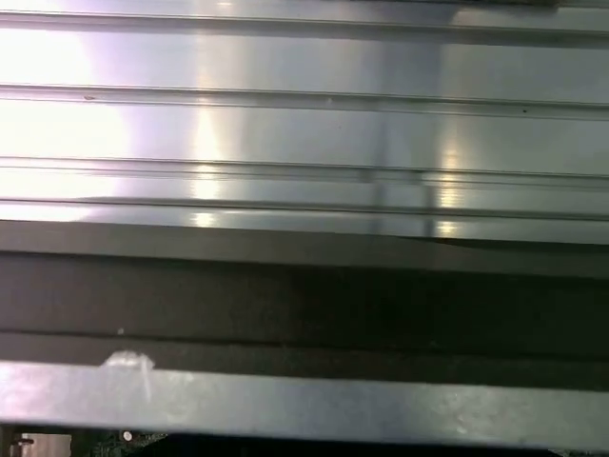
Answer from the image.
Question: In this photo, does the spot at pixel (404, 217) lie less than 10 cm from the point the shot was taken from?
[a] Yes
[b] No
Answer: b

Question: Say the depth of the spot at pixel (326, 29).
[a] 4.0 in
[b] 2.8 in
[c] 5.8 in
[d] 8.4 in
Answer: d

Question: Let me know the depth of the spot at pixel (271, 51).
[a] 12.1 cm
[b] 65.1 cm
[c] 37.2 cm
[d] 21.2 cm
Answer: d

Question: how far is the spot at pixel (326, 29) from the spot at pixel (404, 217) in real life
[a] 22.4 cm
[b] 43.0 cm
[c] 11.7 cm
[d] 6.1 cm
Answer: c

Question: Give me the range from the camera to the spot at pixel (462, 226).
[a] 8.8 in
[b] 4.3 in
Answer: a

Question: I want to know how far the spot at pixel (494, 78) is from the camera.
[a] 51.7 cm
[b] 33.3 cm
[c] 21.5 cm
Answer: c

